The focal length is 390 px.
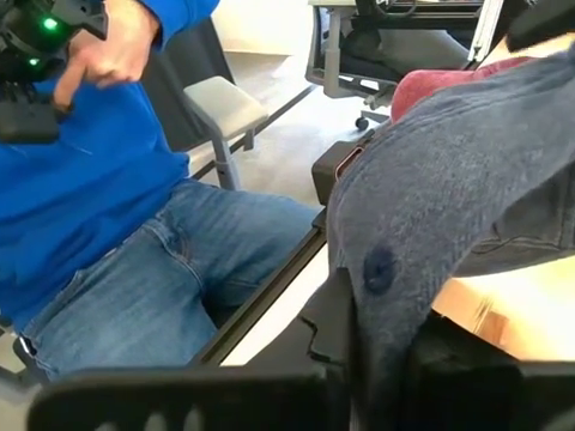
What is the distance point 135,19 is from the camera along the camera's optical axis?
1.637 ft

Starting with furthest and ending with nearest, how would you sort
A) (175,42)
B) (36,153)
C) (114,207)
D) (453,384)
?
(175,42) → (114,207) → (36,153) → (453,384)

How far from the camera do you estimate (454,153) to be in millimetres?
77

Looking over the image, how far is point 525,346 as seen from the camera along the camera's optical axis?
0.223 meters

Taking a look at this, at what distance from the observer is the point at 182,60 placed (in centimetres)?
205.2

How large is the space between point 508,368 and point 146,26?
0.578 m

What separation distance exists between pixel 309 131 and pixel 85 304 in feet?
5.721

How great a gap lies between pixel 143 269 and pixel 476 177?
617mm

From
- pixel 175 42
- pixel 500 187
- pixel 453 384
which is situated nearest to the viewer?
pixel 453 384

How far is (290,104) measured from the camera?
98.12 inches

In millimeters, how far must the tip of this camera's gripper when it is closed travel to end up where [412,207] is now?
37

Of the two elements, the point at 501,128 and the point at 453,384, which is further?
the point at 501,128

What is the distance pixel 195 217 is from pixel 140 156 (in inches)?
5.29

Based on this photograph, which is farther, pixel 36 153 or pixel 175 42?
pixel 175 42

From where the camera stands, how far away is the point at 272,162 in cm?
203.8

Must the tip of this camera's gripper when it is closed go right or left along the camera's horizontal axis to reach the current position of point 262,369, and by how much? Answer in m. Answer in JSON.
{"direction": "left", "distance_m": 0.023}

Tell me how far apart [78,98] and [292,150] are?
1.542 m

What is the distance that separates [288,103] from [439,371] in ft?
8.402

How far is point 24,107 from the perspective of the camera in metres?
0.433

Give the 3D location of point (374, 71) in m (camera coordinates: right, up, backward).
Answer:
(0.296, 0.488, -1.292)

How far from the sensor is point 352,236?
0.090 metres

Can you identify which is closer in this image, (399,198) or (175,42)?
(399,198)

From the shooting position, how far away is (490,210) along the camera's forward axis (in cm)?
7.1

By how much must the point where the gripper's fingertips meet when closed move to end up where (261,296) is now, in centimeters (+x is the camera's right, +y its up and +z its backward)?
(-4.0, -4.5, -20.2)

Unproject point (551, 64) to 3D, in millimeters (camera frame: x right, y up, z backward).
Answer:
(58, 33, -79)

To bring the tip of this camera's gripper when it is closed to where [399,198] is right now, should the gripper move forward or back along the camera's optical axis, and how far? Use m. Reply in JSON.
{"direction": "back", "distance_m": 0.027}

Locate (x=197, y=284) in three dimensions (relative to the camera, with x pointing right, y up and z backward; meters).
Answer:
(-0.143, -0.111, -0.636)
